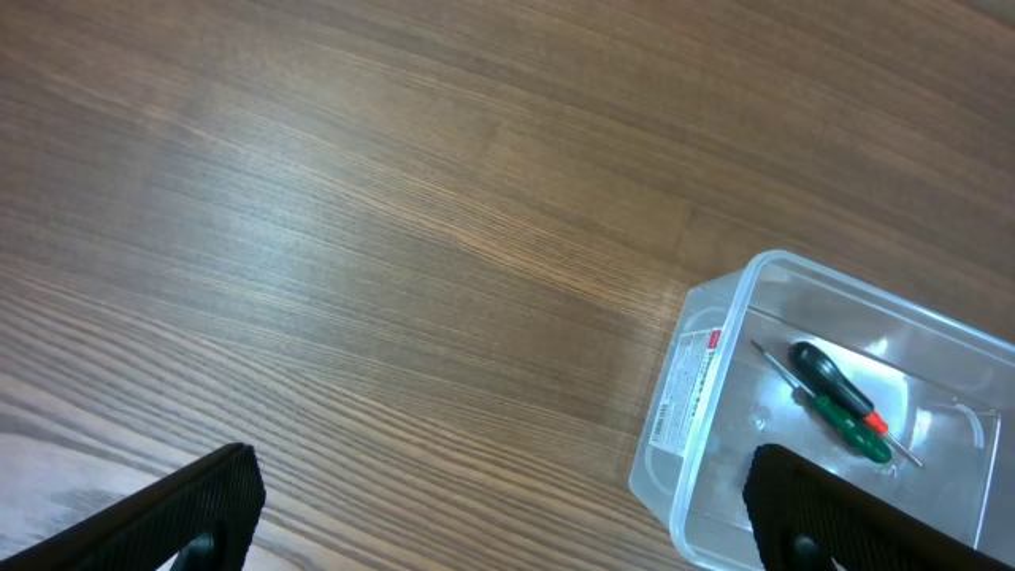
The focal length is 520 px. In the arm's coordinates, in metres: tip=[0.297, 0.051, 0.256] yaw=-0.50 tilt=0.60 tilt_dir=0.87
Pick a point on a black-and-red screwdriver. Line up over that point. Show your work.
Black-and-red screwdriver: pixel (827, 381)
Going straight down, the gripper lands at: (454, 385)
Offset right in the image: about 0.276 m
Offset up in the image: about 0.003 m
Image right, in the arm's axes = (cos(yaw), sin(yaw)) = (cos(-0.50), sin(-0.50)) = (0.878, -0.479)
Image up, in the arm's axes = (-sin(yaw), cos(yaw)) = (0.479, 0.878)
Move = offset right * image right + offset up * image up = 0.276 * (0.878, -0.479) + 0.003 * (0.479, 0.878) = (0.244, -0.130) m
Goal = tip + move = (0.297, 0.051) + (0.244, -0.130) = (0.541, -0.079) m
Distance to move = sqrt(0.244^2 + (-0.130)^2) = 0.276 m
Lined up before the move (within 0.02 m)? 0.276 >= 0.02, so no
